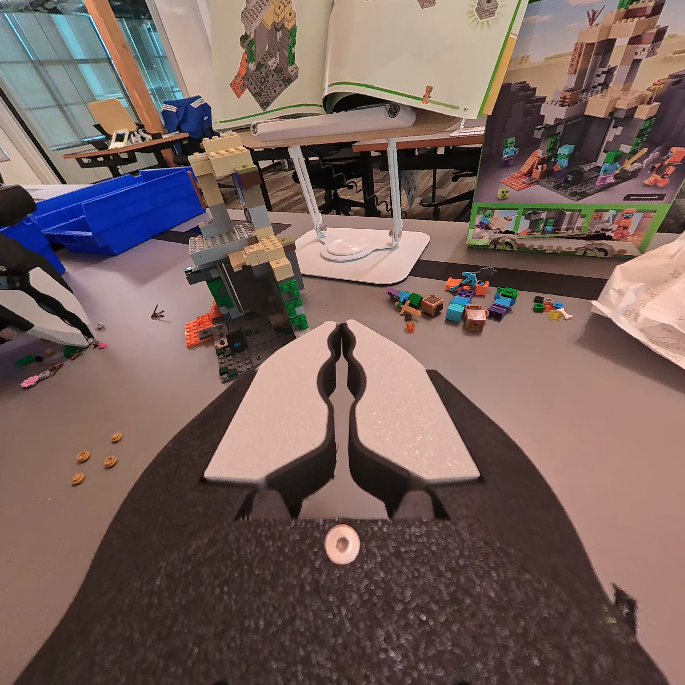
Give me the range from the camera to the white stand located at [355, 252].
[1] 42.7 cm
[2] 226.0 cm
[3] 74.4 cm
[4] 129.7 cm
[1] 42.7 cm
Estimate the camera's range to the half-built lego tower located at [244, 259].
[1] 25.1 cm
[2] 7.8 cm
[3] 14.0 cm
[1] 25.1 cm
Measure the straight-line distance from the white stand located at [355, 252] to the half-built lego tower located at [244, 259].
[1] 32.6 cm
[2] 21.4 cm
[2] 21.4 cm
